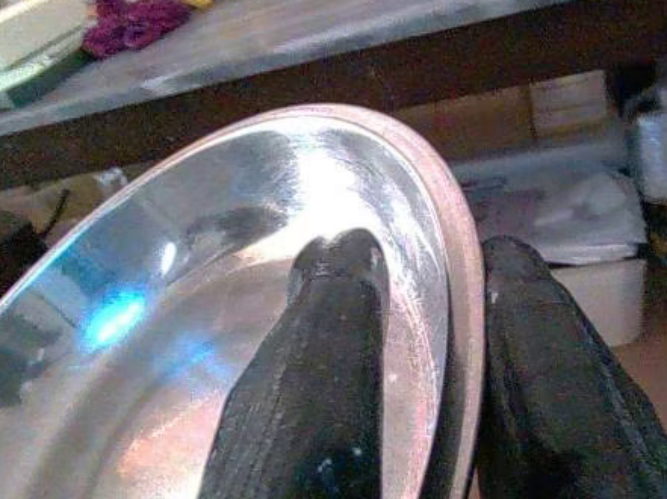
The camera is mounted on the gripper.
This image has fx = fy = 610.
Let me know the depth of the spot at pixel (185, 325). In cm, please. 19.1 centimeters
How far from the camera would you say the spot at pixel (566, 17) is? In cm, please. 47.0 centimeters
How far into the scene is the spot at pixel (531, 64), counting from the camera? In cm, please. 50.9 centimeters
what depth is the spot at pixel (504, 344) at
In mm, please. 72 millimeters
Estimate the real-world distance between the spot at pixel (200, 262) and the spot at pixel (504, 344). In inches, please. 5.4 inches
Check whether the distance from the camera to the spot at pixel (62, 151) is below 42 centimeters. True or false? false
